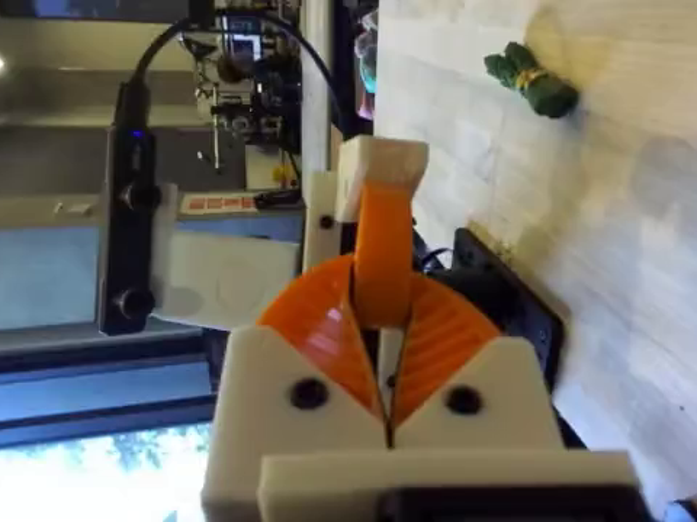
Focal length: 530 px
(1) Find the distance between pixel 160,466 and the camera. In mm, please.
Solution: 3311 millimetres
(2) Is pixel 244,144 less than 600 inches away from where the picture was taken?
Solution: yes
